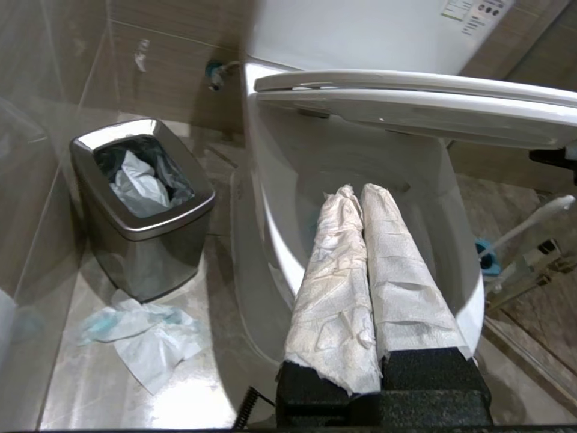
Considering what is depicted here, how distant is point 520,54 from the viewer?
95.7 centimetres

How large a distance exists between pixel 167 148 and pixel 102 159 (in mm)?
107

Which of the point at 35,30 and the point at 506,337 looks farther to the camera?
the point at 506,337

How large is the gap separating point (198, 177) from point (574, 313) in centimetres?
106.4

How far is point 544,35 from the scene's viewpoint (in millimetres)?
897

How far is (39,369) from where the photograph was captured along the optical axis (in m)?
0.626

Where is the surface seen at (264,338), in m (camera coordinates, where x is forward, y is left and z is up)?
(0.802, 0.049, -0.250)

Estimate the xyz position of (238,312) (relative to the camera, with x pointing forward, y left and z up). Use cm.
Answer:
(86.4, 11.0, -21.1)

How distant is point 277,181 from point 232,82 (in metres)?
0.558

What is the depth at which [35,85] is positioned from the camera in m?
0.522

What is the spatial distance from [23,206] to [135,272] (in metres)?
0.229

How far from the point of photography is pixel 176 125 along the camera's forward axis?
1128 millimetres

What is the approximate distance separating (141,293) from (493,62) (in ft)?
3.296

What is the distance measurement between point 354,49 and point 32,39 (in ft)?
1.539

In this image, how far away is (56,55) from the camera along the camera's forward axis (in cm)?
57.9

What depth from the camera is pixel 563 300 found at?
1.042m

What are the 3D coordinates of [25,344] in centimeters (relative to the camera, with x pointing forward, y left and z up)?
(55.8, 35.9, -17.5)

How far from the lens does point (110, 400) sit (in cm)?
68.9

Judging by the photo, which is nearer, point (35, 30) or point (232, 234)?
point (35, 30)

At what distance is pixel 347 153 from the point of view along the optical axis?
656mm

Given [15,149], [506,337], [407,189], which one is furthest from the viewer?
[506,337]

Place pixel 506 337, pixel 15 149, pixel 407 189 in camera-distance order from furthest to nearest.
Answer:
1. pixel 506 337
2. pixel 407 189
3. pixel 15 149

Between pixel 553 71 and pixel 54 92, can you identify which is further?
pixel 553 71
